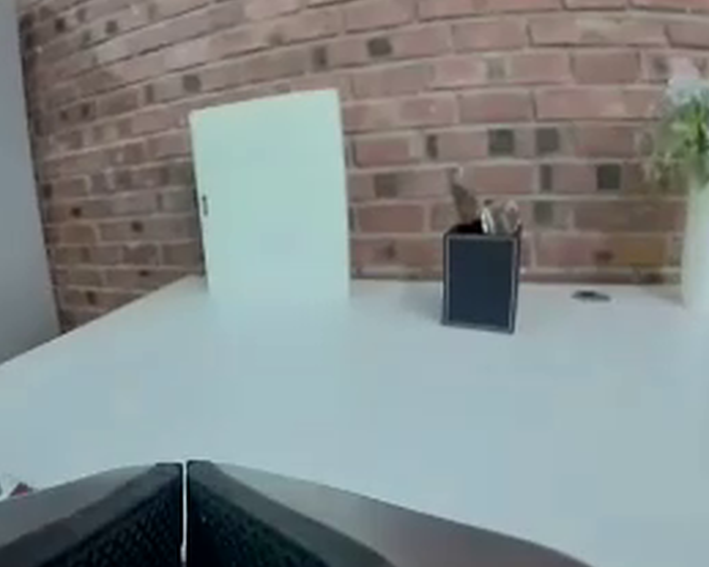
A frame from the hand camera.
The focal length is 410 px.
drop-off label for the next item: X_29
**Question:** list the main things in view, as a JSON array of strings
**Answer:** ["brick wall", "white tabletop", "pale green-white upright panel", "dark square holder with items in it", "plant in a white vase", "small dark flat object", "gripper jaws"]

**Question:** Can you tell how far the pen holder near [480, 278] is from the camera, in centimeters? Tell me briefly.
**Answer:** Estimated at 52.3 centimeters.

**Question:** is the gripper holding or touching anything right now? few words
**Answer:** nothing, jaws are empty

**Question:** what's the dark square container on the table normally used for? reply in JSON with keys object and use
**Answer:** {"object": "dark square container", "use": "holding pens and other stationery"}

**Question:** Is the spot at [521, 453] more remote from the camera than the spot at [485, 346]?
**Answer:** No.

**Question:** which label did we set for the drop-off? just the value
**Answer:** X_29

